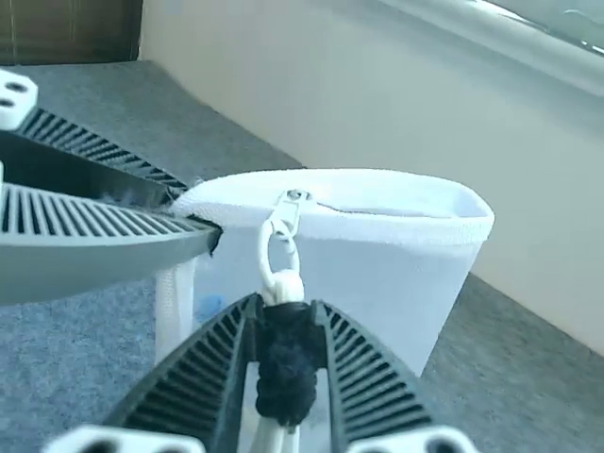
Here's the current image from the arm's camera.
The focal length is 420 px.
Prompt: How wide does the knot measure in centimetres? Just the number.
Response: 1.5

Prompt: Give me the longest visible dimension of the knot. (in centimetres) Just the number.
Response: 3.2

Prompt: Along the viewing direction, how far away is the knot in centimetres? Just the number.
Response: 11.3

